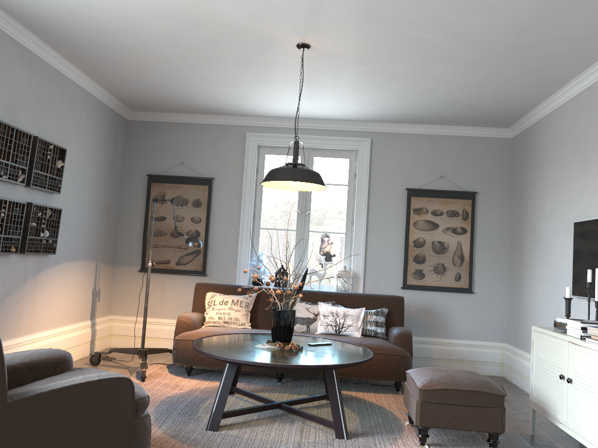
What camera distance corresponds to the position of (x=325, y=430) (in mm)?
3406

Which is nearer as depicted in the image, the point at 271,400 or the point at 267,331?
the point at 271,400

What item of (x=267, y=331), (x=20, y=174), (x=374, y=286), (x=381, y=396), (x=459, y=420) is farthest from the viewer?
(x=374, y=286)

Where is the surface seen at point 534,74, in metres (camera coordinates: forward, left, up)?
(4.21, -1.91, 1.18)

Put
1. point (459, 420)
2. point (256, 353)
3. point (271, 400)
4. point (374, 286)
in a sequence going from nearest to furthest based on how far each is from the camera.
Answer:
point (459, 420) → point (256, 353) → point (271, 400) → point (374, 286)

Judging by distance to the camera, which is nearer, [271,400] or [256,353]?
[256,353]

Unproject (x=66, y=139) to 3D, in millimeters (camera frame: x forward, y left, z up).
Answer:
(4759, 2138, 745)

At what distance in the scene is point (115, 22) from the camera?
372cm

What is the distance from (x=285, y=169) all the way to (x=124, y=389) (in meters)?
1.87

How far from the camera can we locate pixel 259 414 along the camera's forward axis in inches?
145

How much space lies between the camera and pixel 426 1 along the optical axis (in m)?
3.15

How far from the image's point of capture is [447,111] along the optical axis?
533 centimetres

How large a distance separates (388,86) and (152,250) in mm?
3198

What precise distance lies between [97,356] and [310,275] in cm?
229

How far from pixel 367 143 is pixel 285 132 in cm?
95

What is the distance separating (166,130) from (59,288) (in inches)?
87.7

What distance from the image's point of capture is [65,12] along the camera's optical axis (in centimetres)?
361

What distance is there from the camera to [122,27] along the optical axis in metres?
3.80

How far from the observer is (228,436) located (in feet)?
10.4

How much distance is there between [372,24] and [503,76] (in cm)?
144

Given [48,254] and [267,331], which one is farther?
[267,331]

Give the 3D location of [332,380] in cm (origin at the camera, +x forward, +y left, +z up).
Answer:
(337, -22, -104)

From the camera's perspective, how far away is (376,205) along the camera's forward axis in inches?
232
